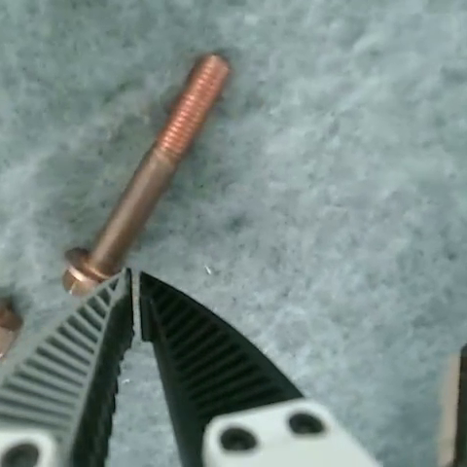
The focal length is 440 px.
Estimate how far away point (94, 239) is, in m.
0.133
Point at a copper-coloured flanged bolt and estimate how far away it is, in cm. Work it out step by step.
Location: (93, 267)
Edge pixels: (71, 293), (228, 64)
Size in the image = √((228 - 71)² + (293 - 64)²) = 278 px
True size ≈ 8.0 cm
Depth = focal length × true size / size in the image = 440 × 8.0 / 278 = 12.7 cm
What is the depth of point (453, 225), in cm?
13.3
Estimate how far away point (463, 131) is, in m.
0.122
